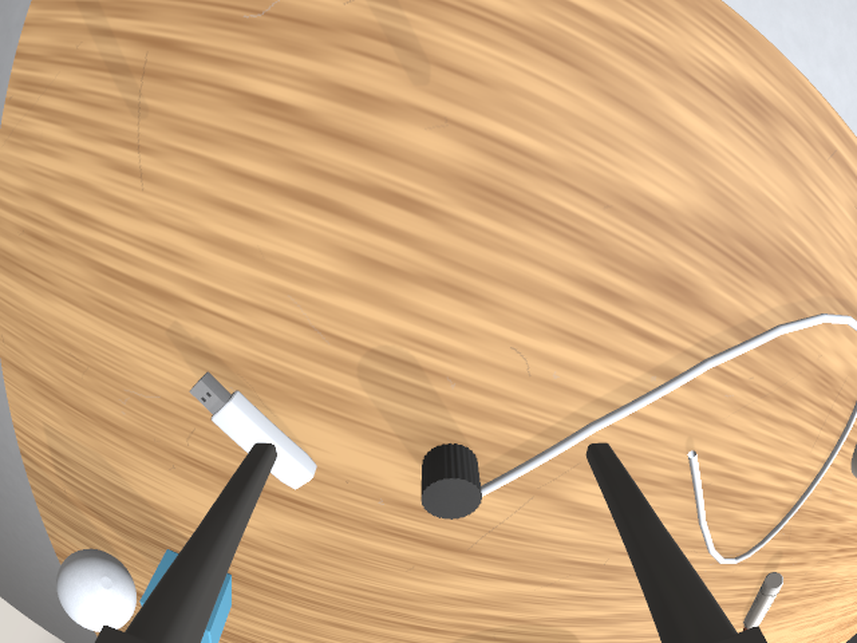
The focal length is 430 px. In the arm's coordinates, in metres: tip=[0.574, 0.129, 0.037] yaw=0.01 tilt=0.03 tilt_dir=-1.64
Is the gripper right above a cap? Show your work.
Cap: at (450, 481)
Spot straight below the gripper: (431, 374)
Gap right in the picture ≈ 0.006 m
Gap up in the picture ≈ -0.029 m
Picture right, in the arm's axes = (cos(yaw), sin(yaw)) = (cos(0.01), sin(0.01)) = (1.000, 0.010)
Picture up, in the arm's axes = (-sin(yaw), cos(yaw)) = (-0.010, 1.000)
Move = gap right × picture right + gap up × picture up = 0.006 × (1.000, 0.010) + (-0.029) × (-0.010, 1.000) = (0.006, -0.029) m
Goal = tip + move = (0.574, 0.129) + (0.006, -0.029) = (0.580, 0.100) m
Distance to move = √(0.006² + (-0.029)²) = 0.030 m
Lined up (within 0.02 m)? 0.030 ≥ 0.02, so no
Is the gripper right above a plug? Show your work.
Plug: at (253, 430)
Spot straight below the gripper: (431, 374)
Gap right in the picture ≈ -0.060 m
Gap up in the picture ≈ -0.017 m
Picture right, in the arm's axes = (cos(yaw), sin(yaw)) = (cos(0.01), sin(0.01)) = (1.000, 0.010)
Picture up, in the arm's axes = (-sin(yaw), cos(yaw)) = (-0.010, 1.000)
Move = gap right × picture right + gap up × picture up = -0.060 × (1.000, 0.010) + (-0.017) × (-0.010, 1.000) = (-0.060, -0.018) m
Goal = tip + move = (0.574, 0.129) + (-0.060, -0.018) = (0.514, 0.111) m
Distance to move = √((-0.060)² + (-0.018)²) = 0.063 m
Lined up (within 0.02 m)? 0.063 ≥ 0.02, so no
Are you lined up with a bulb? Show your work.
Bulb: at (95, 590)
Spot straight below the gripper: (431, 374)
Gap right in the picture ≈ -0.187 m
Gap up in the picture ≈ -0.130 m
Picture right, in the arm's axes = (cos(yaw), sin(yaw)) = (cos(0.01), sin(0.01)) = (1.000, 0.010)
Picture up, in the arm's axes = (-sin(yaw), cos(yaw)) = (-0.010, 1.000)
Move = gap right × picture right + gap up × picture up = -0.187 × (1.000, 0.010) + (-0.130) × (-0.010, 1.000) = (-0.186, -0.132) m
Goal = tip + move = (0.574, 0.129) + (-0.186, -0.132) = (0.388, -0.003) m
Distance to move = √((-0.186)² + (-0.132)²) = 0.228 m
Lined up (within 0.02 m)? 0.228 ≥ 0.02, so no
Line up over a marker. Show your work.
Marker: at (763, 600)
Spot straight below the gripper: (431, 374)
Gap right in the picture ≈ 0.245 m
Gap up in the picture ≈ -0.196 m
Picture right, in the arm's axes = (cos(yaw), sin(yaw)) = (cos(0.01), sin(0.01)) = (1.000, 0.010)
Picture up, in the arm's axes = (-sin(yaw), cos(yaw)) = (-0.010, 1.000)
Move = gap right × picture right + gap up × picture up = 0.245 × (1.000, 0.010) + (-0.196) × (-0.010, 1.000) = (0.247, -0.194) m
Goal = tip + move = (0.574, 0.129) + (0.247, -0.194) = (0.821, -0.065) m
Distance to move = √(0.247² + (-0.194)²) = 0.314 m
Lined up before the move (within 0.02 m)? 0.314 ≥ 0.02, so no
